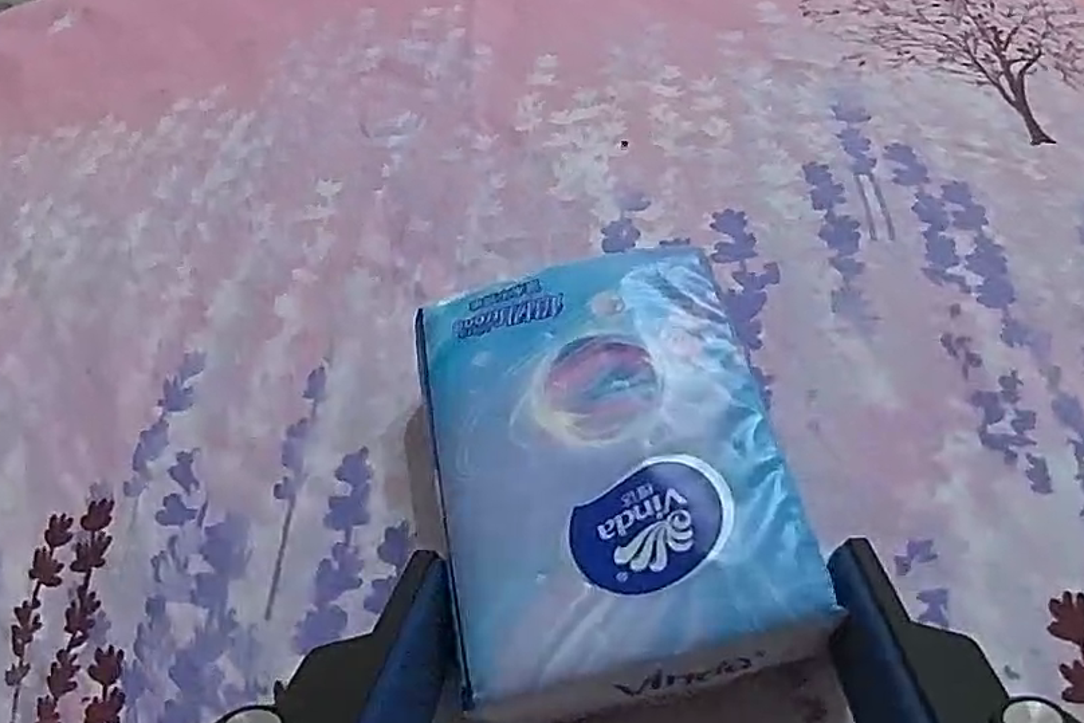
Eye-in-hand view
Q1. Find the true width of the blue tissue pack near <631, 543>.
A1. about 4.7 centimetres

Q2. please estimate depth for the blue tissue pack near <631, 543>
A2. about 10.6 centimetres

